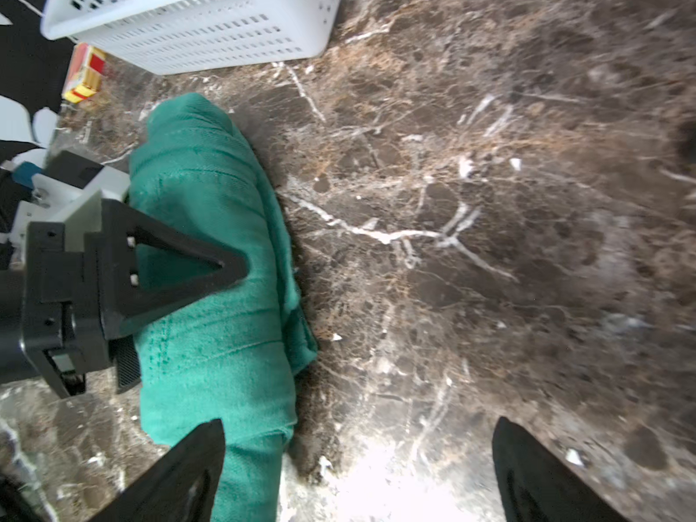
Turning the camera which way, right or left, would fail to move the cloth seen at (225, 354) toward the centre of the frame?
A: left
B: right
B
Suppose the right side of the image were blacked out. Would the part of the cloth seen at (225, 354) be hidden?
A: yes
B: no
B
